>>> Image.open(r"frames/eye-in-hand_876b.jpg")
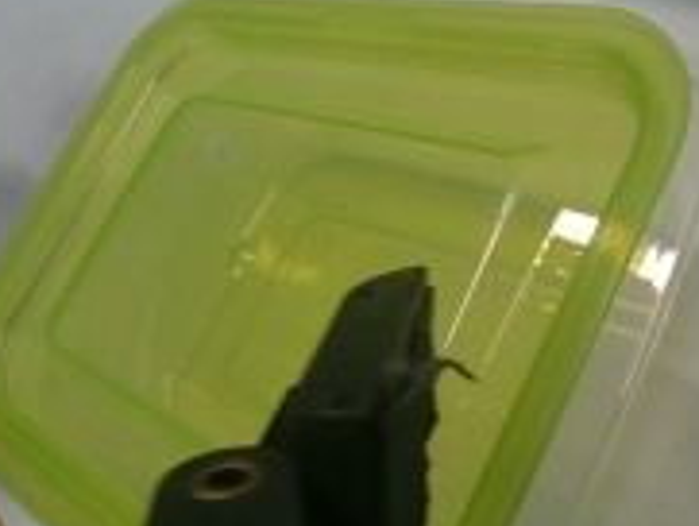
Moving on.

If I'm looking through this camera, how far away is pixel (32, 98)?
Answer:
368 mm
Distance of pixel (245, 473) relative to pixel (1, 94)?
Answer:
355 mm
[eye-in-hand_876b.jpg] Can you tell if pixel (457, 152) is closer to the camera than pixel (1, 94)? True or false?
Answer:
true
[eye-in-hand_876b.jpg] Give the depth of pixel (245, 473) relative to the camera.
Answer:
72 mm
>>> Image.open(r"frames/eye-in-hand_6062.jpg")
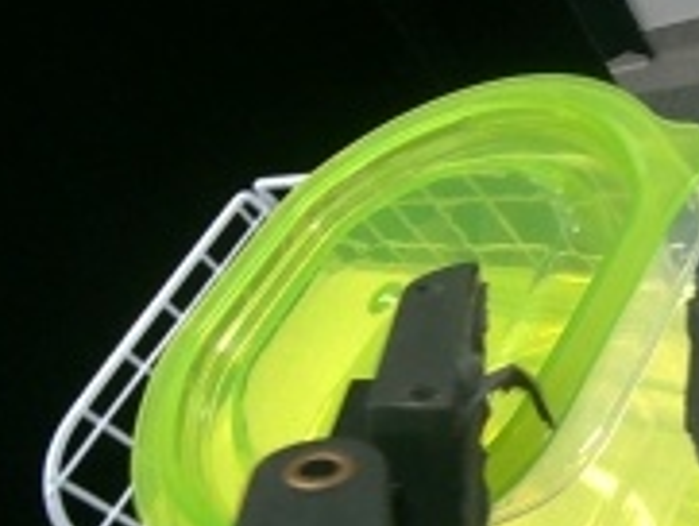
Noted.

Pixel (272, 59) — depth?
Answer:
1322 mm
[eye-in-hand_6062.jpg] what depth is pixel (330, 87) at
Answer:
1375 mm
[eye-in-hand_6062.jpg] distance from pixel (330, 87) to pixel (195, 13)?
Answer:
231 mm
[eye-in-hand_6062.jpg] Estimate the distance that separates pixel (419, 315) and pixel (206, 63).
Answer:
1226 mm
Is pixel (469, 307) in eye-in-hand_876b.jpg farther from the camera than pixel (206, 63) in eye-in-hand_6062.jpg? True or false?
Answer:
false
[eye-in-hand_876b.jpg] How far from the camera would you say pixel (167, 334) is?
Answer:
242 mm
